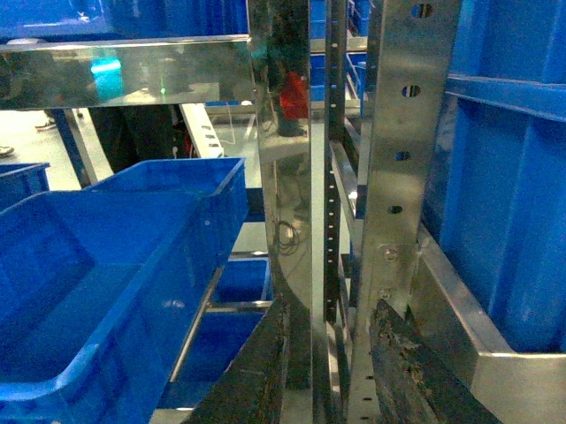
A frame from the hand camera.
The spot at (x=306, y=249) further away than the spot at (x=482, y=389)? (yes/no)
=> yes
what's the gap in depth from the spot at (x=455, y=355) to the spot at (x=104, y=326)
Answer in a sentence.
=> It's 7.3 cm deeper.
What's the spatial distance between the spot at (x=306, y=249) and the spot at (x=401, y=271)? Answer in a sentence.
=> The distance is about 11.2 cm.
